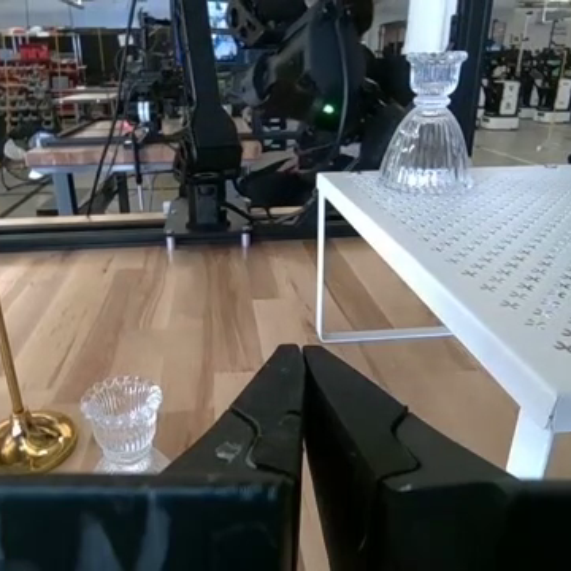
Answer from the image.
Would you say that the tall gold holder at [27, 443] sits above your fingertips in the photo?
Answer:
No.
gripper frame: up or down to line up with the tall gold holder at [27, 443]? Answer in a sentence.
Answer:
For pointing at the tall gold holder at [27, 443], the required vertical shift in gripper coordinates is down.
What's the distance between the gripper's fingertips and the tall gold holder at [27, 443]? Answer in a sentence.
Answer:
From the fingertips, the distance to the tall gold holder at [27, 443] comes to 11.6 inches.
